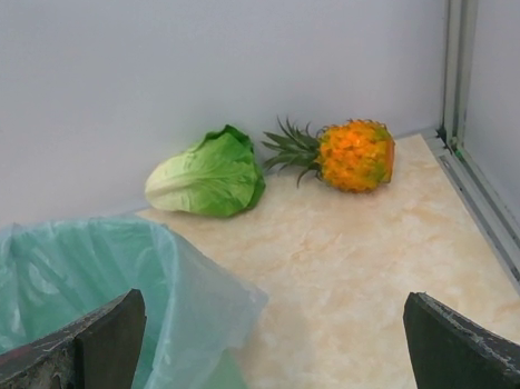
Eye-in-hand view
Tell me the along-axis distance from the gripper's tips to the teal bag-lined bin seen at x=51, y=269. 163 mm
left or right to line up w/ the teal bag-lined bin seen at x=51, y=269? Left
